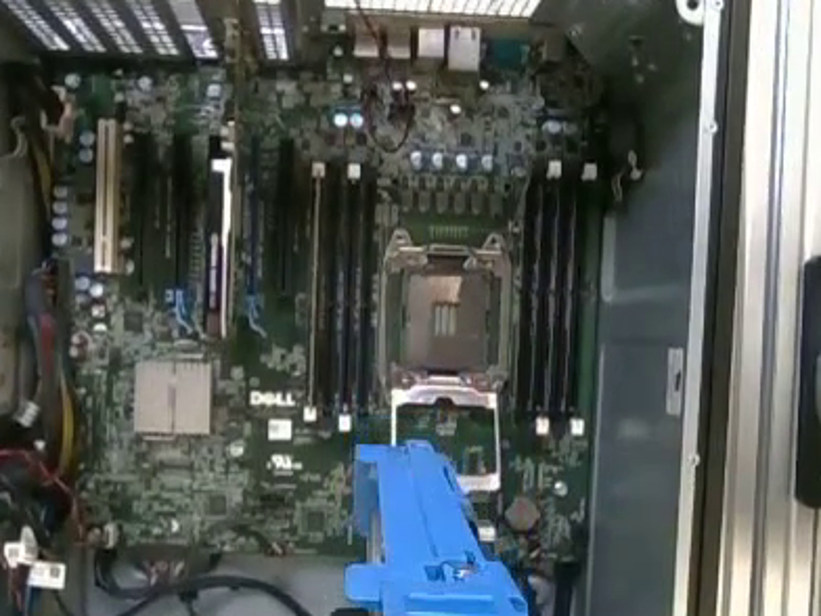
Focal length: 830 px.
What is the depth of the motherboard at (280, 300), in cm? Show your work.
Physical size ≈ 30.9 cm
Edges: (70, 300), (595, 300)
Apparent size = 595 - 70 = 525 px
Distance = focal length * physical size / apparent size = 830 * 30.9 / 525 = 48.9 cm
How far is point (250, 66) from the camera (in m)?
0.472
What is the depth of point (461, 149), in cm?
49.0
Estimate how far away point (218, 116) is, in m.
0.485
